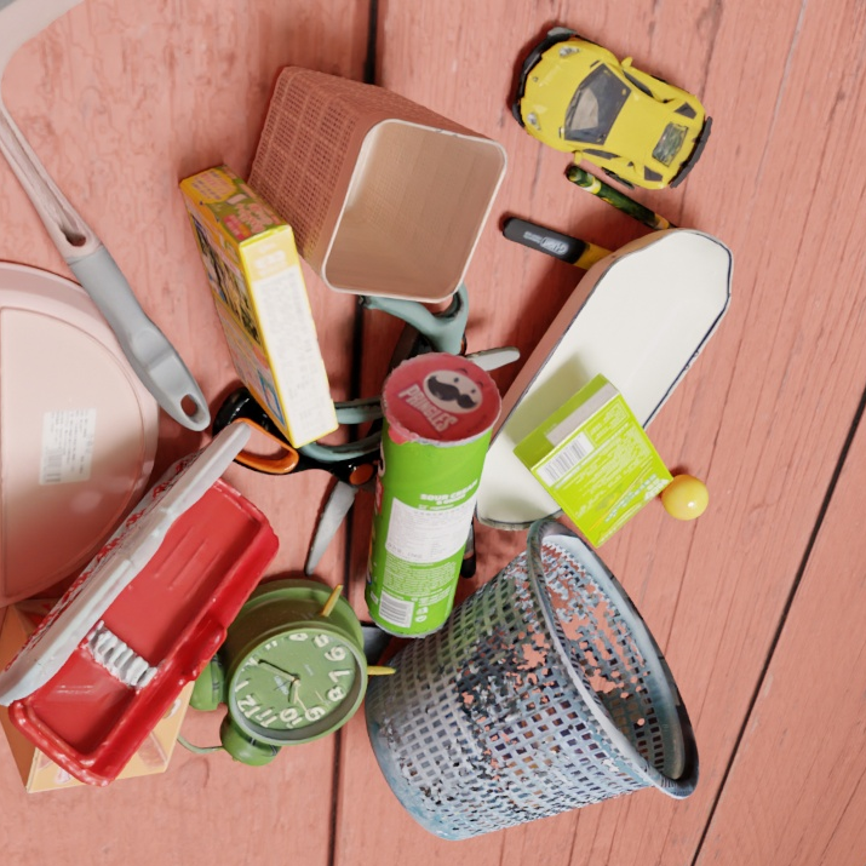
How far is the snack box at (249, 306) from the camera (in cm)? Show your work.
Edge pixels: (222, 164), (304, 445)
Actual size across the view ≈ 16.3 cm
Apparent size = √((304 − 222)² + (445 − 164)²) = 293 px
Focal length ≈ 1110 px
Depth = focal length × actual size / apparent size = 1110 × 16.3 / 293 = 61.8 cm
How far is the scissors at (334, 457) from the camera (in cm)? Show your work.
Edge pixels: (462, 300), (304, 573)
Actual size across the view ≈ 21.7 cm
Apparent size = √((462 − 304)² + (573 − 300)²) = 315 px
Depth = focal length × actual size / apparent size = 1110 × 21.7 / 315 = 76.5 cm
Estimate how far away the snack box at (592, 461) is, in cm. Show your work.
Edge pixels: (557, 409), (642, 508)
Actual size across the view ≈ 9.9 cm
Apparent size = √((642 − 557)² + (508 − 409)²) = 130 px
Depth = focal length × actual size / apparent size = 1110 × 9.9 / 130 = 84.5 cm
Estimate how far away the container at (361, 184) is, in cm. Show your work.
Edge pixels: (254, 153), (481, 235)
Actual size across the view ≈ 12.8 cm
Apparent size = √((481 − 254)² + (235 − 153)²) = 241 px
Depth = focal length × actual size / apparent size = 1110 × 12.8 / 241 = 59.0 cm
